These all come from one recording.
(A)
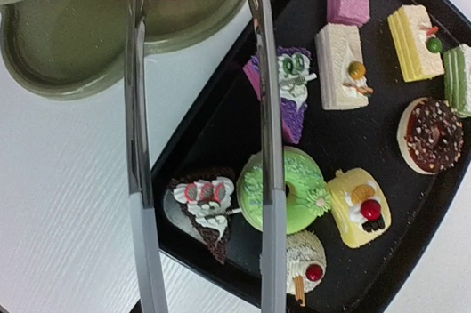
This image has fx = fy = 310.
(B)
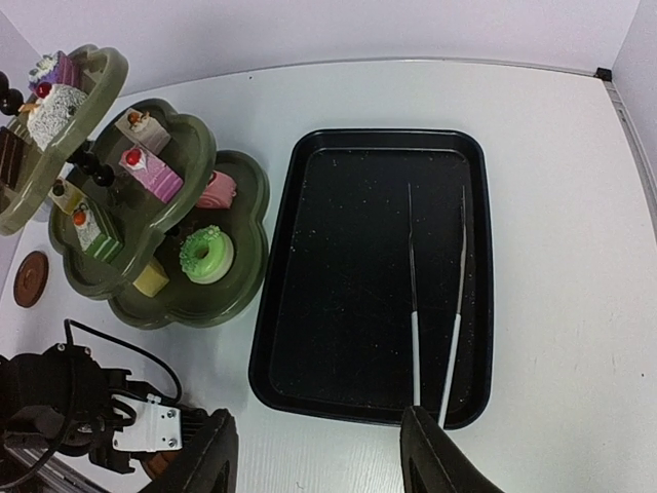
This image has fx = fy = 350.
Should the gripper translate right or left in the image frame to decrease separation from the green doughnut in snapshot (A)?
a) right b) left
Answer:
a
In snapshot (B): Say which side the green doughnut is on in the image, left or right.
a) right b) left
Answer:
b
